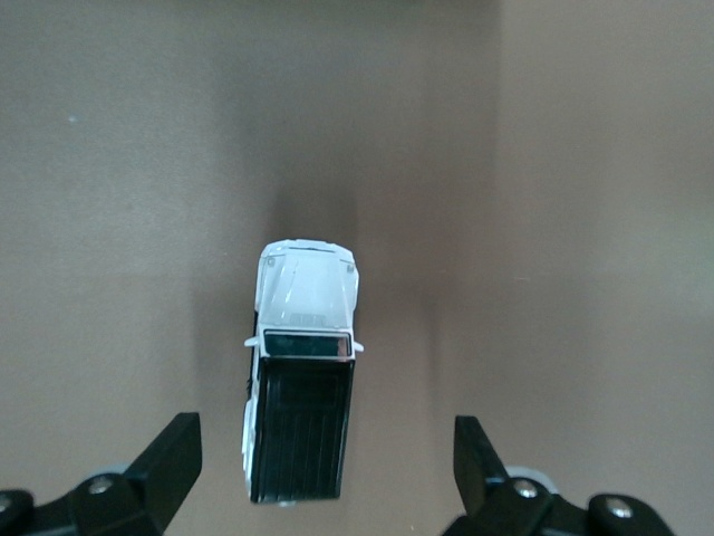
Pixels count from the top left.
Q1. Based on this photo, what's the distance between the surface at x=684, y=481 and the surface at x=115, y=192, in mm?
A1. Around 428 mm.

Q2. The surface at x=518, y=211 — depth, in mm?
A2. Around 262 mm.

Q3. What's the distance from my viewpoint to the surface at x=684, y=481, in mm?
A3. Around 321 mm.

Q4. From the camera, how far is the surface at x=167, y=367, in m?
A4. Around 0.228 m.

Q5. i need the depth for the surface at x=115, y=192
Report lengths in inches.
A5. Around 8.3 in.

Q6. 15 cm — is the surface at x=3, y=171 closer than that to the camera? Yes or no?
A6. No.

